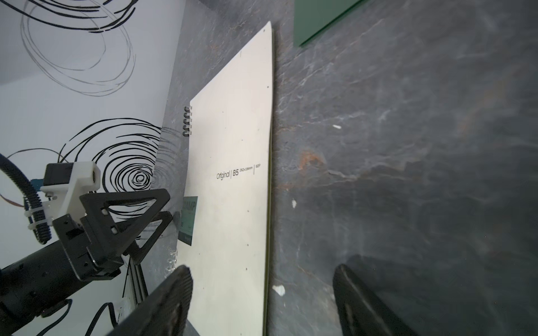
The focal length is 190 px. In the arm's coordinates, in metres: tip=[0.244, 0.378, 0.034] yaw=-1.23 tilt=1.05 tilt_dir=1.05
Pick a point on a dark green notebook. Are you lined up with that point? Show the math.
Dark green notebook: pixel (316, 13)
Spot straight below the gripper: (302, 265)
Error right in the image ≈ 0.025 m
Error up in the image ≈ 0.160 m
Image right, in the arm's axes = (cos(yaw), sin(yaw)) = (cos(-1.23), sin(-1.23)) = (0.334, -0.942)
Image up, in the arm's axes = (-sin(yaw), cos(yaw)) = (0.942, 0.334)
Move = error right × image right + error up × image up = 0.025 × (0.334, -0.942) + 0.160 × (0.942, 0.334) = (0.159, 0.030) m
New position = tip + move = (0.244, 0.378) + (0.159, 0.030) = (0.403, 0.408) m
Length of the move = √(0.159² + 0.030²) = 0.162 m
Lined up (within 0.02 m)? 0.162 ≥ 0.02, so no
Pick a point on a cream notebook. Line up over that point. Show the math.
Cream notebook: pixel (225, 212)
Spot straight below the gripper: (302, 265)
Error right in the image ≈ -0.086 m
Error up in the image ≈ 0.032 m
Image right, in the arm's axes = (cos(yaw), sin(yaw)) = (cos(-1.23), sin(-1.23)) = (0.334, -0.942)
Image up, in the arm's axes = (-sin(yaw), cos(yaw)) = (0.942, 0.334)
Move = error right × image right + error up × image up = -0.086 × (0.334, -0.942) + 0.032 × (0.942, 0.334) = (0.001, 0.092) m
New position = tip + move = (0.244, 0.378) + (0.001, 0.092) = (0.245, 0.470) m
Length of the move = √(0.001² + 0.092²) = 0.092 m
Lined up already (within 0.02 m)? 0.092 ≥ 0.02, so no
